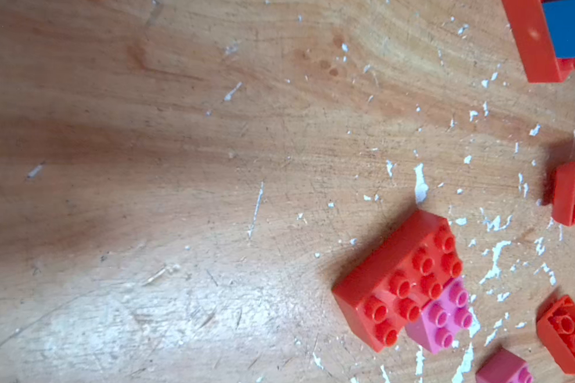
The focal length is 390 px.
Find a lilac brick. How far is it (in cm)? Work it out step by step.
Location: (444, 317)
Opposite edges: (419, 344), (468, 295)
Span in pixels = √((468 − 419)² + (344 − 295)²) = 69 px
Actual span ≈ 3.5 cm
Distance from the camera = focal length × actual span / span in pixels = 390 × 3.5 / 69 = 19.8 cm
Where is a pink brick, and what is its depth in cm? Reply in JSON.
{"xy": [506, 380], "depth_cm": 26.5}
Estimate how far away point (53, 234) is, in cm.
12.2
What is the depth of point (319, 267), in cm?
18.0
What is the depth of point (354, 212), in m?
0.183
